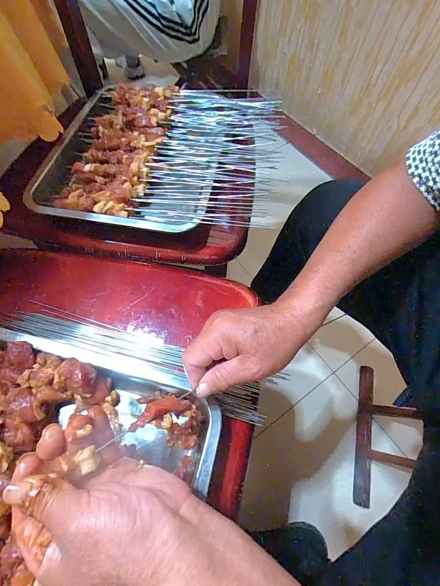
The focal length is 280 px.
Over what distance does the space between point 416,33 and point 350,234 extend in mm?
791

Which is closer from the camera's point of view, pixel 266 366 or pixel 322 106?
pixel 266 366

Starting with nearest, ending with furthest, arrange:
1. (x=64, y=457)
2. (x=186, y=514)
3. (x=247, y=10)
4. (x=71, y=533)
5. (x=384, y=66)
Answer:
(x=71, y=533) < (x=186, y=514) < (x=64, y=457) < (x=247, y=10) < (x=384, y=66)

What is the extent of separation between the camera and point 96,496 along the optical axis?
0.173 metres

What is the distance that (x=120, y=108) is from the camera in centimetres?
47.3

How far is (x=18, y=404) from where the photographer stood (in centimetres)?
26.9

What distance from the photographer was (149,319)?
1.171 ft

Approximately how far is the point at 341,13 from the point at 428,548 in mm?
1201

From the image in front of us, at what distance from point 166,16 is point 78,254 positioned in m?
0.834

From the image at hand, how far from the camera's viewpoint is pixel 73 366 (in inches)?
11.29

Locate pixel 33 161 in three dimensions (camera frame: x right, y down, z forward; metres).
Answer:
(-0.297, -0.210, 0.439)

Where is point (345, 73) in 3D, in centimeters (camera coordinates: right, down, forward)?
(40.1, -70.1, 88.2)

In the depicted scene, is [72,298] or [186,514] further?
[72,298]

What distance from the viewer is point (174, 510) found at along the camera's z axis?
179 mm

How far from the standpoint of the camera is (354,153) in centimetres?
98.3

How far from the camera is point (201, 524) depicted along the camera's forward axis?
18.0 cm

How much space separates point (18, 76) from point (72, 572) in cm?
53.3

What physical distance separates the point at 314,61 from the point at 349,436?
3.784 ft

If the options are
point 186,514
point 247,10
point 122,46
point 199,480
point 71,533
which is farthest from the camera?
point 122,46

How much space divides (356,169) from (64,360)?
110.5 centimetres

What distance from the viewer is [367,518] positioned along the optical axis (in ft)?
1.945

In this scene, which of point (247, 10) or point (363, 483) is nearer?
point (247, 10)

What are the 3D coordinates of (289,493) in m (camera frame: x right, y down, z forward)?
(0.158, 0.457, 0.628)
